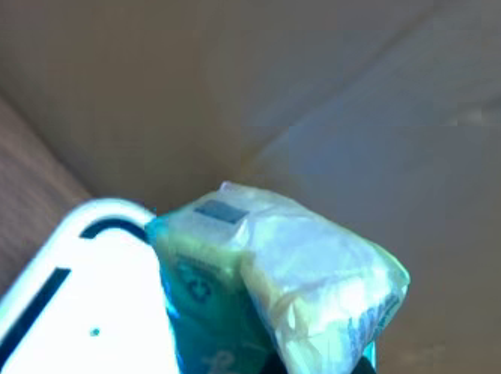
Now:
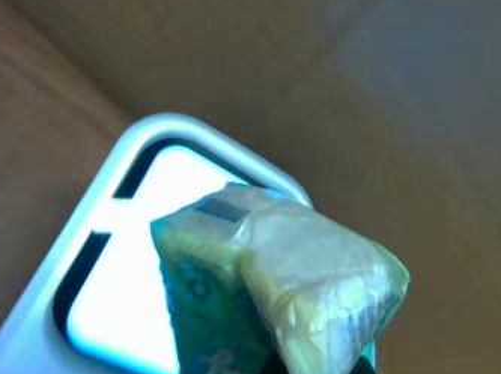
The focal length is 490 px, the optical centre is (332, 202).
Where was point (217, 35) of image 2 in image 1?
[169, 122]
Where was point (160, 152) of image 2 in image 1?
[103, 231]
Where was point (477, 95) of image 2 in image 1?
[380, 195]
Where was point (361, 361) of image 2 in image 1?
on the gripper
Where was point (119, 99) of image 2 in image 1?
[79, 166]
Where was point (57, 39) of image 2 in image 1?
[28, 110]
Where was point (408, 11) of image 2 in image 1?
[325, 124]
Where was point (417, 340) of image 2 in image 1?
out of view
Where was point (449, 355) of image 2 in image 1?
out of view
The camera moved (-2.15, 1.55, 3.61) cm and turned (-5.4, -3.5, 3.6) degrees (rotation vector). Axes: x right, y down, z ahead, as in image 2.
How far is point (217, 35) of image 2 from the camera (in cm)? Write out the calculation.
Match in image 1: (169, 122)
Lens distortion: small
With the camera's turn undone = (169, 122) rotated by (5.4, 3.5, -3.6) degrees = (193, 85)
Parallax in y = 85 − 35 = 50 px
Pixels from centre = 85 − 202 = -117 px
Depth = (focal length × move down − pixels from centre × move ahead) ÷ parallax = (490 × 1.55 − (-117) × 3.61) ÷ 50 = (759.5 − (-422.37)) ÷ 50 = 1181.87 ÷ 50 = 23.6 cm
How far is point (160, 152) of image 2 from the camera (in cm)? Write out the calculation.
Match in image 1: (103, 231)
Lens distortion: small
With the camera's turn undone = (103, 231) rotated by (5.4, 3.5, -3.6) degrees = (140, 198)
Parallax in y = 198 − 152 = 46 px
Pixels from centre = 198 − 202 = -4 px
Depth = (focal length × move down − pixels from centre × move ahead) ÷ parallax = (490 × 1.55 − (-4) × 3.61) ÷ 46 = (759.5 − (-14.44)) ÷ 46 = 773.94 ÷ 46 = 16.8 cm
